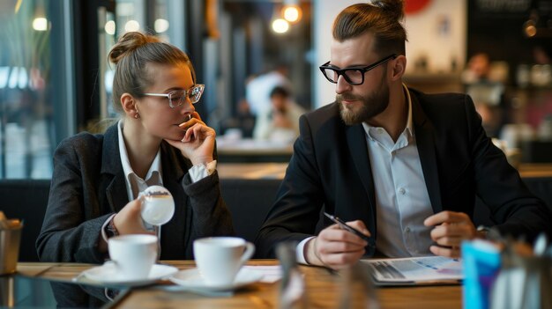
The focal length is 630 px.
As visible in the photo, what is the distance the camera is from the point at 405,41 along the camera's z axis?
2178 millimetres

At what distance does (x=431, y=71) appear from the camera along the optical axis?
25.2ft

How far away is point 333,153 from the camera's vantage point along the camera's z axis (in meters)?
2.05

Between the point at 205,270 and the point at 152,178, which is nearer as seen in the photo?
the point at 205,270

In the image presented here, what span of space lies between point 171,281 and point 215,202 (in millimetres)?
500

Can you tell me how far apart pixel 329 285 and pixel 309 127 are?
31.0 inches

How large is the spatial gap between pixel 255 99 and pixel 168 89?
26.5 feet

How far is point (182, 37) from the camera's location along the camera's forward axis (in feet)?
21.7

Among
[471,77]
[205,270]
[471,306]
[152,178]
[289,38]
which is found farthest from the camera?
[289,38]

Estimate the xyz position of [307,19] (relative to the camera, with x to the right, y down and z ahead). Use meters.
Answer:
(0.58, -2.49, 11.54)

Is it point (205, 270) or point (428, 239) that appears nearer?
point (205, 270)

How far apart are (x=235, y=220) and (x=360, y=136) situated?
0.70 m

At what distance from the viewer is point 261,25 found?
1209 cm

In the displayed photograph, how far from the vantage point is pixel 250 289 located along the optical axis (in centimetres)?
137

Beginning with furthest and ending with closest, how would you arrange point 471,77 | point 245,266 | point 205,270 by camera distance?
1. point 471,77
2. point 245,266
3. point 205,270

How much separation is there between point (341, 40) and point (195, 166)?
618 millimetres

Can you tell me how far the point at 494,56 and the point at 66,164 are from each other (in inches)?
266

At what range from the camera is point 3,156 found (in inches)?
116

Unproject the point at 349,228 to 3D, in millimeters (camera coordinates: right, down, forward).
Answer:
(180, 181, 1532)

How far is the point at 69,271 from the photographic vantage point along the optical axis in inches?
59.9

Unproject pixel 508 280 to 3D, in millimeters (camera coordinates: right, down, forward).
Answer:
(368, 200, 991)
